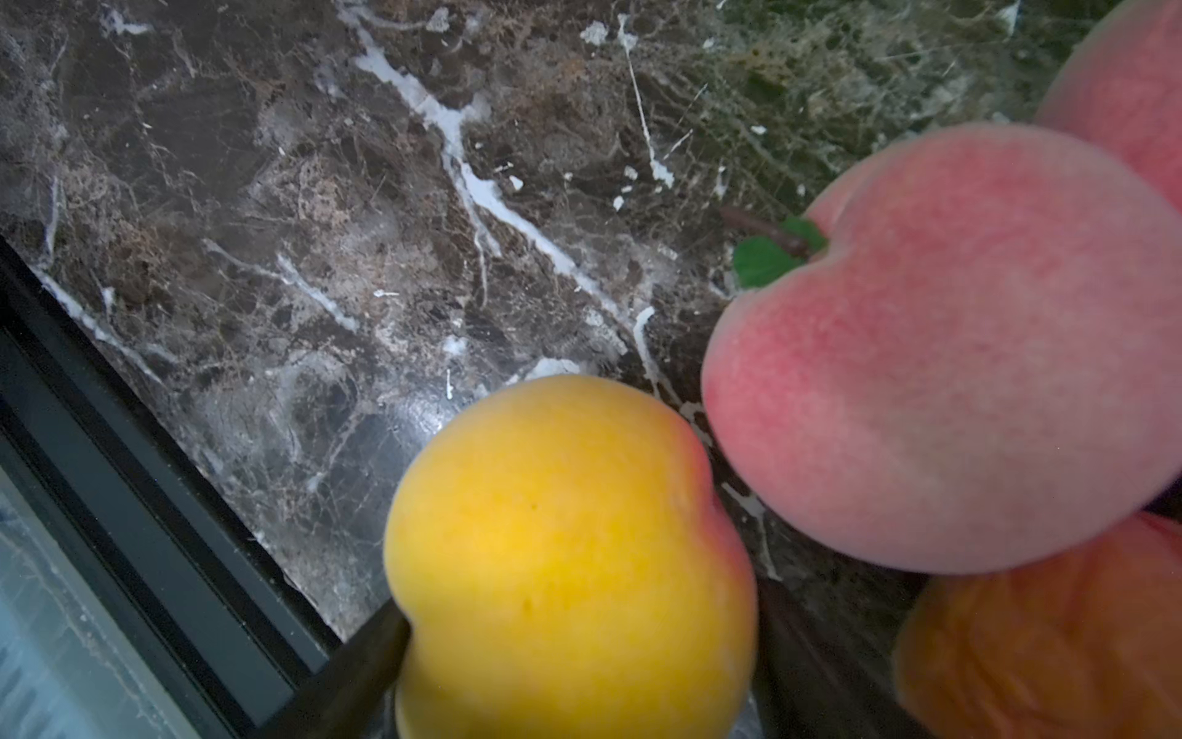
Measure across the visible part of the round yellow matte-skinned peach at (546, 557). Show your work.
True span: about 6.9 cm
Edges: (385, 557), (747, 557)
Apparent span = 747 - 385 = 362 px
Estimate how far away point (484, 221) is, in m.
0.15
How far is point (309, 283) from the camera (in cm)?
16.3
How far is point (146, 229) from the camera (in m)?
0.18
